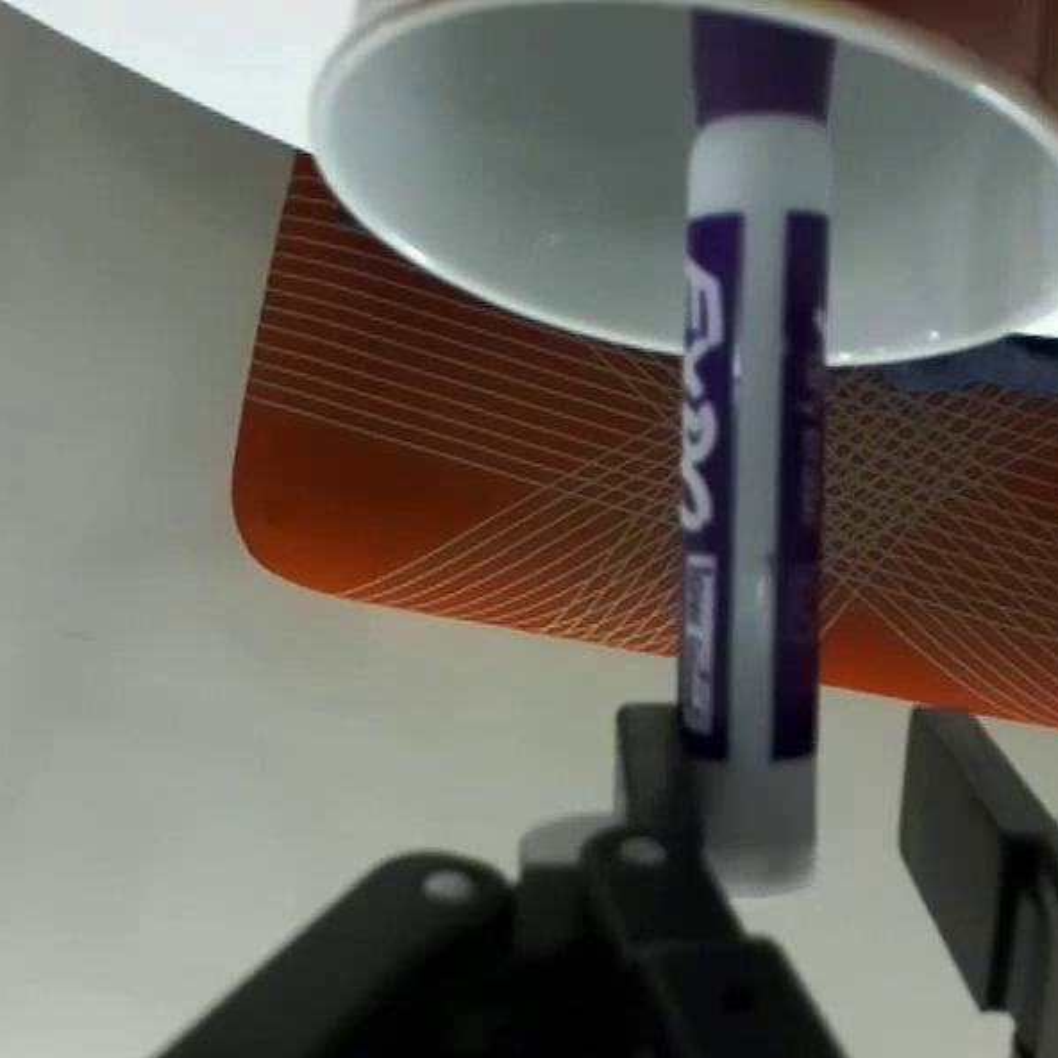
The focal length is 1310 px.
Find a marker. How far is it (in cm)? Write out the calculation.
Pixel: (755, 483)
Endpoints: (682, 450), (821, 452)
Apparent size = sqrt((821 - 682)**2 + (452 - 450)**2) = 139 px
Physical size ~ 1.7 cm
Depth = focal length * physical size / apparent size = 1310 * 1.7 / 139 = 16.0 cm
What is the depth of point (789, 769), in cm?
15.5
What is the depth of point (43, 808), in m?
1.151
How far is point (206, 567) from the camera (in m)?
1.125
